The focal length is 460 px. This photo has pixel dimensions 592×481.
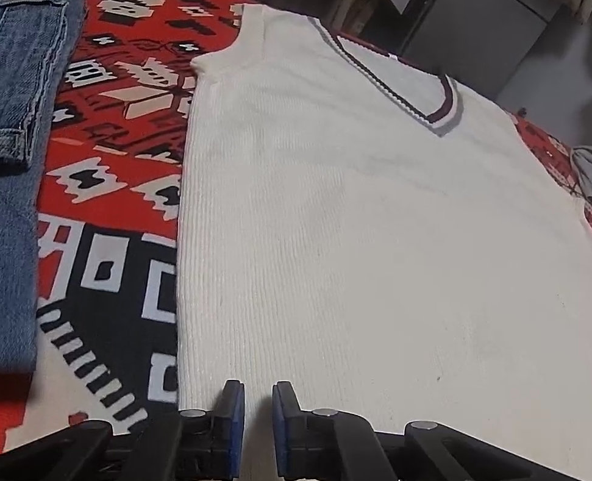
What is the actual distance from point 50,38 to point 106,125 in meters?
0.075

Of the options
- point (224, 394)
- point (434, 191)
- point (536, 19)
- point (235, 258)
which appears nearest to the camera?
point (224, 394)

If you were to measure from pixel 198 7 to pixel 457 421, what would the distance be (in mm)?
420

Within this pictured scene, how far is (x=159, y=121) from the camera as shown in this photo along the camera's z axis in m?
0.259

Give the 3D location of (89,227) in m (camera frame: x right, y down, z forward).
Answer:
(-0.093, -0.007, 0.191)

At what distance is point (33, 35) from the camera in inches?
8.86

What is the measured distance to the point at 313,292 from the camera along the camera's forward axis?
205 mm

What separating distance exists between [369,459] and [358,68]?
1.343ft

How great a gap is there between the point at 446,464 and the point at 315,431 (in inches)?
1.46

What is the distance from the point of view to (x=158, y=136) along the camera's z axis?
0.249 meters

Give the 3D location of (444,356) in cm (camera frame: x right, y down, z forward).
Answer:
(7.6, 5.7, 21.6)

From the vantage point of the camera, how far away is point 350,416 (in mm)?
103

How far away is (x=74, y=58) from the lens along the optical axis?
270 mm

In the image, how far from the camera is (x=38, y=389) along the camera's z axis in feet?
0.445

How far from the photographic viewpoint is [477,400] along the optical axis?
0.676 ft

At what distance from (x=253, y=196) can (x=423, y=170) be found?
0.160 meters

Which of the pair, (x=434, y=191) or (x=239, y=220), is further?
(x=434, y=191)

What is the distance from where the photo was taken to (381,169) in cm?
30.4

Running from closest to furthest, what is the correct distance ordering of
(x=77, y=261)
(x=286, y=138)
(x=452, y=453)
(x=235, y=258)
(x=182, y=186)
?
(x=452, y=453), (x=77, y=261), (x=235, y=258), (x=182, y=186), (x=286, y=138)

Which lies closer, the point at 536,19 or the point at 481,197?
the point at 481,197

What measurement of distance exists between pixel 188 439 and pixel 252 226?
0.131m

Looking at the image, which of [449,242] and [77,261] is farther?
[449,242]

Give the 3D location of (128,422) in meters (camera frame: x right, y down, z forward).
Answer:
(-0.059, 0.064, 0.143)
